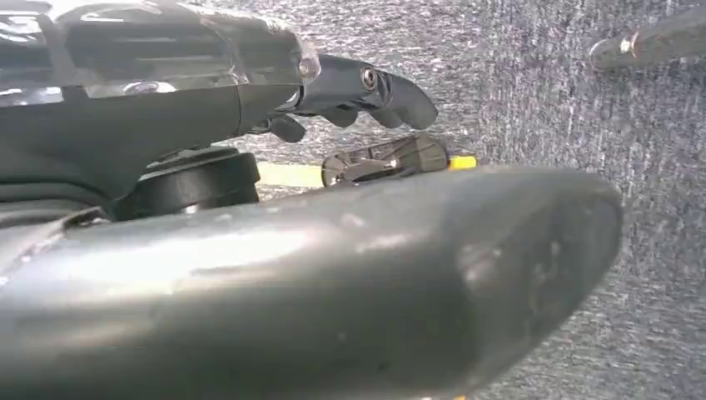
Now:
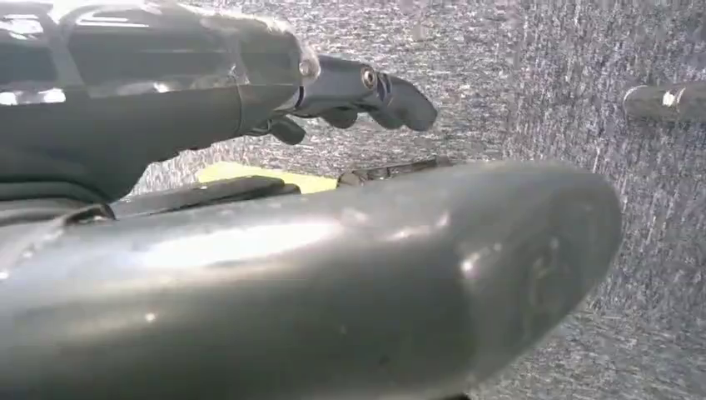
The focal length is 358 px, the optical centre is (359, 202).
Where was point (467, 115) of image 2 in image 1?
[441, 88]
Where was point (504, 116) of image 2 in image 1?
[476, 85]
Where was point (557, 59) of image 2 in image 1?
[522, 23]
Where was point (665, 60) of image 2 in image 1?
[627, 13]
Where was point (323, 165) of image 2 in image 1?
[306, 153]
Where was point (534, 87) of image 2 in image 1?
[502, 54]
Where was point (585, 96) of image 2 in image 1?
[553, 56]
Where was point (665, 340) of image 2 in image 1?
[656, 292]
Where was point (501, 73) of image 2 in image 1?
[470, 43]
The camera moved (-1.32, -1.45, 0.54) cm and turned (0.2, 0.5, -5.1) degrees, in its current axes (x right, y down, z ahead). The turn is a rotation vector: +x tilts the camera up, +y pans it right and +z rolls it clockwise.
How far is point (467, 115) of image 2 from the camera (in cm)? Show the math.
Same point in image 1: (441, 88)
Lens distortion: small
Corrected for the turn = (441, 88) rotated by (-0.2, -0.5, 5.1) degrees = (447, 97)
Disparity in x = 447 - 467 = -20 px
Pixels from centre = 447 - 359 = 88 px
Depth = (focal length · move right - pixels from centre · move ahead) / disparity = (358 · (-1.32) - 88 · 0.54) / (-20) = (-472.56 - 47.52) / (-20) = -520.08 / (-20) = 26.0 cm
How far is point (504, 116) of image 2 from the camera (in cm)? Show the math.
Same point in image 1: (476, 85)
Lens distortion: small
Corrected for the turn = (476, 85) rotated by (-0.2, -0.5, 5.1) degrees = (482, 97)
Disparity in x = 482 - 504 = -22 px
Pixels from centre = 482 - 359 = 123 px
Depth = (focal length · move right - pixels from centre · move ahead) / disparity = (358 · (-1.32) - 123 · 0.54) / (-22) = (-472.56 - 66.42) / (-22) = -538.98 / (-22) = 24.5 cm
